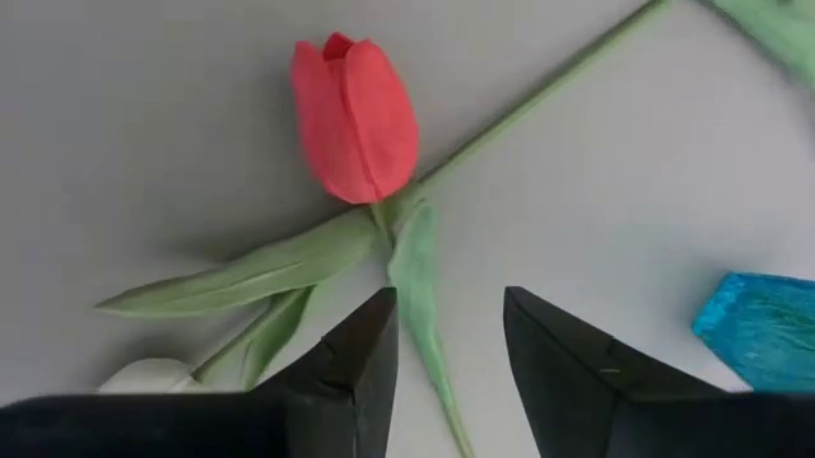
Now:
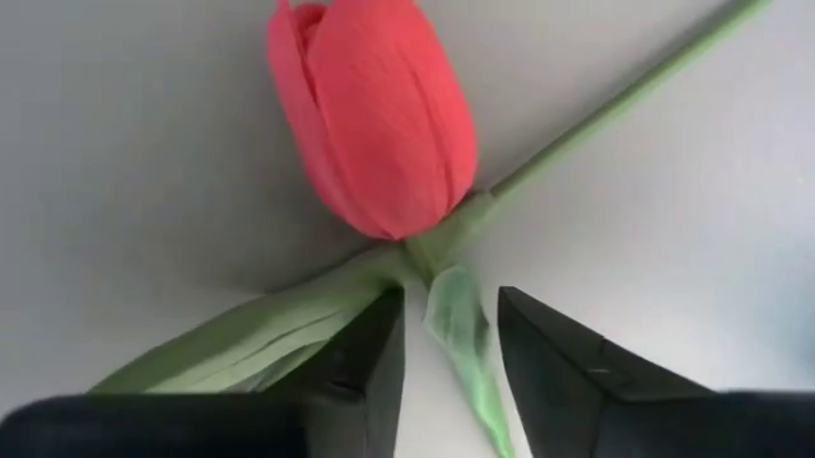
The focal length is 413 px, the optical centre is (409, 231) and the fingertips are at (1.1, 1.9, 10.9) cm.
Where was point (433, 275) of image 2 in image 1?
[394, 232]
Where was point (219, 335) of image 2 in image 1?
[211, 273]
